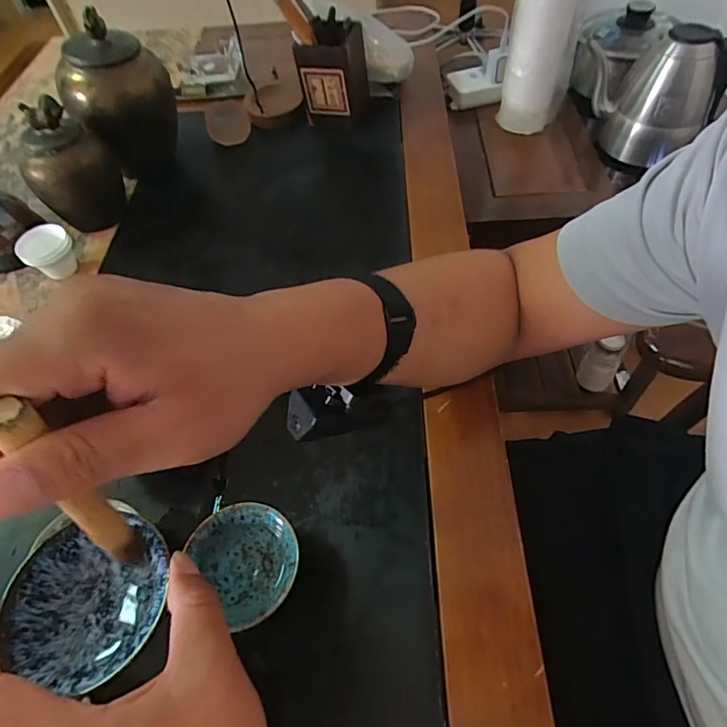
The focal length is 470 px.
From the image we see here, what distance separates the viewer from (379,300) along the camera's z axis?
10.78 inches

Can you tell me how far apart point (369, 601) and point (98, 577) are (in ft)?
0.586

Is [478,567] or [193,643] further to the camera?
[478,567]

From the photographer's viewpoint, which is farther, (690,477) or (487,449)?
(690,477)

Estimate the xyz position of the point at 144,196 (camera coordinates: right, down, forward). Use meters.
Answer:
(-0.291, -0.222, 0.628)

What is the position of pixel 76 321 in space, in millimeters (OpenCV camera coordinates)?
(-97, -14, 160)

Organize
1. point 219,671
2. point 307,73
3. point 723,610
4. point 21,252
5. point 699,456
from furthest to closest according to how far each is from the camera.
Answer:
point 307,73 > point 21,252 > point 699,456 > point 723,610 > point 219,671

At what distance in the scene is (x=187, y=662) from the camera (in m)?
0.214

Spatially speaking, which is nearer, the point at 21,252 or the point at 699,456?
the point at 699,456

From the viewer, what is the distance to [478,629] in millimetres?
320

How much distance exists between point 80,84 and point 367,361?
0.535 metres

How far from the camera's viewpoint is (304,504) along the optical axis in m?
0.394

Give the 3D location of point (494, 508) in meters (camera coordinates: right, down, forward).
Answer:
(0.101, 0.111, 0.360)

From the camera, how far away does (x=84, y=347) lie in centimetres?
16.0

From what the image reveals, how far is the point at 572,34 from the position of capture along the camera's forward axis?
2.100ft

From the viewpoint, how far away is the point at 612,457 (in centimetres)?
49.3

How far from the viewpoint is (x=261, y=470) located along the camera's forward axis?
16.43 inches

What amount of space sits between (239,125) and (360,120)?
0.177 meters

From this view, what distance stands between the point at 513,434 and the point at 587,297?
89.6cm

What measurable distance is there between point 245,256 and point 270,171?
0.571 feet

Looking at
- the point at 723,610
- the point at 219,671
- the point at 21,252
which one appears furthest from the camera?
the point at 21,252

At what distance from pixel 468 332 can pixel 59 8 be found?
7.269 ft

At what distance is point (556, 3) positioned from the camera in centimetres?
60.5
